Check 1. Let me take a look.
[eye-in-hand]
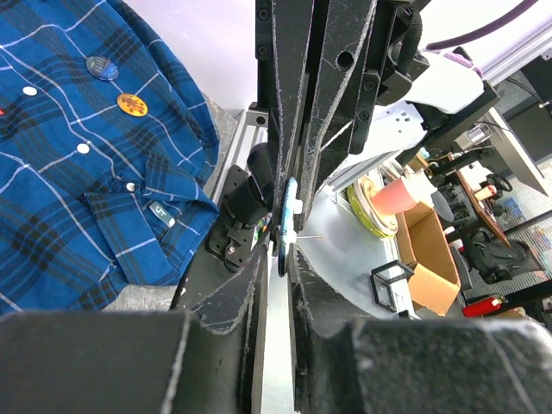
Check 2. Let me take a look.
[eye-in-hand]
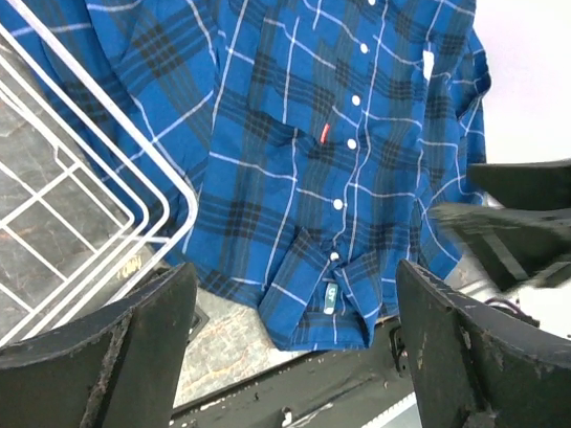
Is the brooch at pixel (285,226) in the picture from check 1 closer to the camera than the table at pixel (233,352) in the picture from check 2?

yes

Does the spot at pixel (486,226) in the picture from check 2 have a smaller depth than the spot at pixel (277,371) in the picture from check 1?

yes

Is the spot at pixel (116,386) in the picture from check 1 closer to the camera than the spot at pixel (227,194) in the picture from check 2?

yes

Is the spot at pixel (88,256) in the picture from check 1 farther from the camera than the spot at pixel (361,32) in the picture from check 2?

no

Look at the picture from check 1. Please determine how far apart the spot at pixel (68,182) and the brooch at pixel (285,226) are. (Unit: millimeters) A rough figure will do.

318mm

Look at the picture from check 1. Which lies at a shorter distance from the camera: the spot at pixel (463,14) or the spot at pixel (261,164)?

the spot at pixel (261,164)

